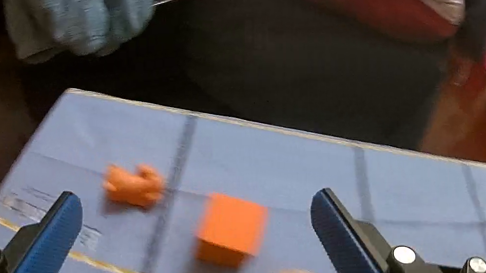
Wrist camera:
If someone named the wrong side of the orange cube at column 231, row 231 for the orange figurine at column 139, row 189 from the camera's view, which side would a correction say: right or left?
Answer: left
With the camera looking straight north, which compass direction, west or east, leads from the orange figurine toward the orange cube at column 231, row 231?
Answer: east
